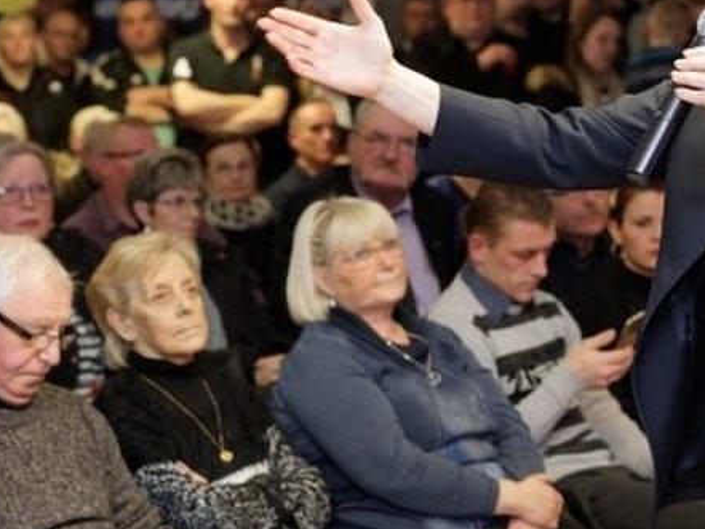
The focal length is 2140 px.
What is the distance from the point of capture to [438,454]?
4.18m

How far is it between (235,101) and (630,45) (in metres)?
2.59

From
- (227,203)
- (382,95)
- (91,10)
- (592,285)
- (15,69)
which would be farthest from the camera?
(91,10)

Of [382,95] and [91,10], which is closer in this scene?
[382,95]

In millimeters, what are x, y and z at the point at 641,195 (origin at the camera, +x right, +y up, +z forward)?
(685, 163, 5053)

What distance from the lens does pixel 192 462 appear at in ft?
12.9

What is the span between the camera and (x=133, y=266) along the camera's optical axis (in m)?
4.10

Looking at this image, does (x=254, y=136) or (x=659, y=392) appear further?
(x=254, y=136)

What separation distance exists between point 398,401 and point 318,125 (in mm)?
2165

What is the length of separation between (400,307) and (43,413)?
1138mm

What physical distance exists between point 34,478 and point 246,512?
0.48 m

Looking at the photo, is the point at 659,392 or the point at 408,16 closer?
the point at 659,392

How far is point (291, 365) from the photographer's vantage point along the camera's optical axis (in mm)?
4140

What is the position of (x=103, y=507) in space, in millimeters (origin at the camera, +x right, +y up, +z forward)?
(-421, -411, 3616)

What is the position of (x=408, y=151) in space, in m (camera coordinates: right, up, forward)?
(0.15, 0.30, 5.65)

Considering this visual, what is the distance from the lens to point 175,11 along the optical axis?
963 centimetres

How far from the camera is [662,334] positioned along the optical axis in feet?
7.67

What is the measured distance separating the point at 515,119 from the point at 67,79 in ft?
18.5

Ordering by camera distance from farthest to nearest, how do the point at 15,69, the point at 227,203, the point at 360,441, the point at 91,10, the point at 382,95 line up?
the point at 91,10, the point at 15,69, the point at 227,203, the point at 360,441, the point at 382,95

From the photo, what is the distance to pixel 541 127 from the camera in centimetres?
240

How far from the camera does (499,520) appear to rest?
4.16 m

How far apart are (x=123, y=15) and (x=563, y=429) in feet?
11.8

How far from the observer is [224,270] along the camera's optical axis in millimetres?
5178
